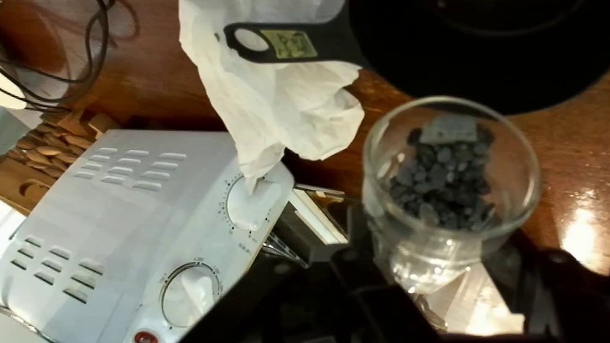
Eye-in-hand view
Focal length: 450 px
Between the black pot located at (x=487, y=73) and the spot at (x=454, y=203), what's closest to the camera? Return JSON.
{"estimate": "spot at (x=454, y=203)"}
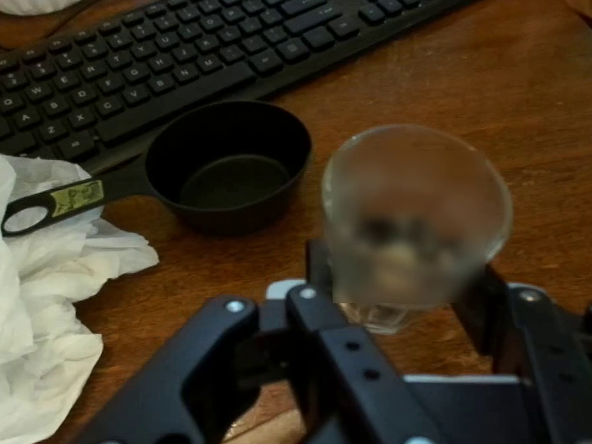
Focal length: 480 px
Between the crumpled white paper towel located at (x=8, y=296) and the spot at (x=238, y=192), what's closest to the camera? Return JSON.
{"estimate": "crumpled white paper towel located at (x=8, y=296)"}
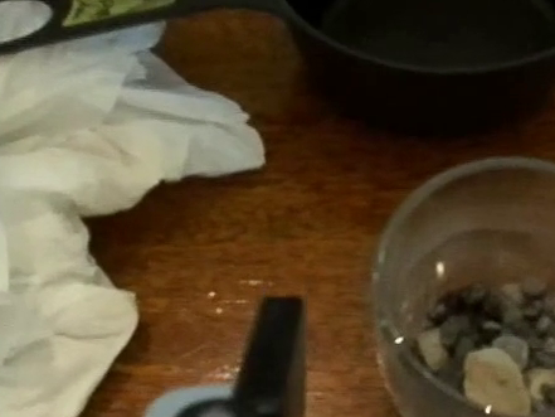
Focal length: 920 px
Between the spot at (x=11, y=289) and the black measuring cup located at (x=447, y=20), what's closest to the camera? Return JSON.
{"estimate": "spot at (x=11, y=289)"}
